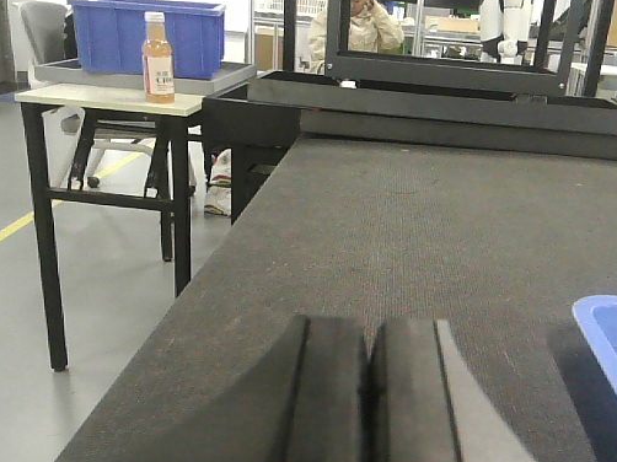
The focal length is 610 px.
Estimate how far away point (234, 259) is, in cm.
53.2
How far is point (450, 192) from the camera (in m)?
0.78
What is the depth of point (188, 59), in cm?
141.6
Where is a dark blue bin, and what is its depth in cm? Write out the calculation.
Position in the image: (113, 33)
Edges: (77, 32), (224, 41)
Apparent size = √((224 - 77)² + (41 - 32)²) = 147 px
True size ≈ 32.5 cm
Distance from the camera = focal length · true size / apparent size = 610 · 32.5 / 147 = 134.9 cm
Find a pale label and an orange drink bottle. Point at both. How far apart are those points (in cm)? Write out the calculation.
Pale label: at (160, 82), depth ≈ 129.6 cm
Orange drink bottle: at (160, 54), depth ≈ 128.3 cm
Offset in the image plane ≈ 5.6 cm
Depth offset = 129.6 - 128.3 = 1.3 cm
Total distance = √(offset in the image plane² + depth offset²) = √(5.6² + 1.3²) = 5.7 cm
